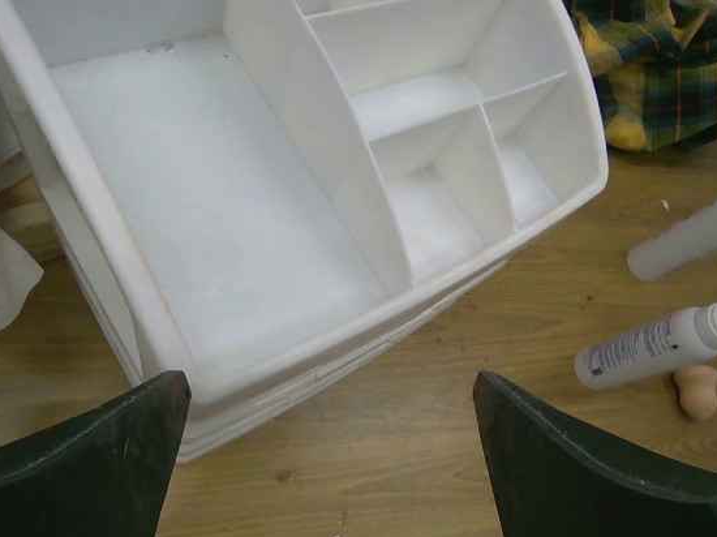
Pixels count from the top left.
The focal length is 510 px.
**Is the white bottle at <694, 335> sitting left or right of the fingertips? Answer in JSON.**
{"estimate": "right"}

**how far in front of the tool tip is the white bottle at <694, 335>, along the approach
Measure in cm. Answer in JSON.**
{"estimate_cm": 15.7}

